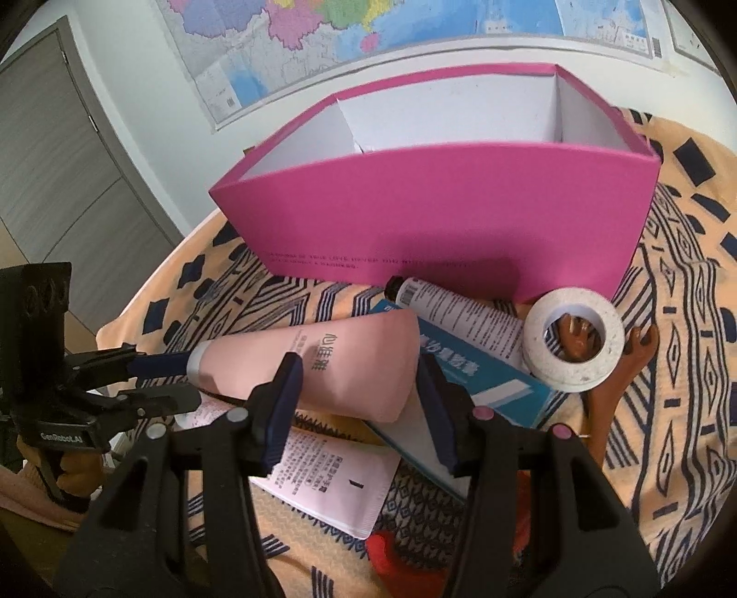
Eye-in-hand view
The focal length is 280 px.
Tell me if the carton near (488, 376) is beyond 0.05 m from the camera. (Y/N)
Y.
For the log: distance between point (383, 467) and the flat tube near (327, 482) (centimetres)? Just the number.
2.8
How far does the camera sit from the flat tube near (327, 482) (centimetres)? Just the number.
11.1
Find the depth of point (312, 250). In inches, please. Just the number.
8.1
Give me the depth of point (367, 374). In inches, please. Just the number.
4.7
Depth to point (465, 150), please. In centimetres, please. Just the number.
10.0
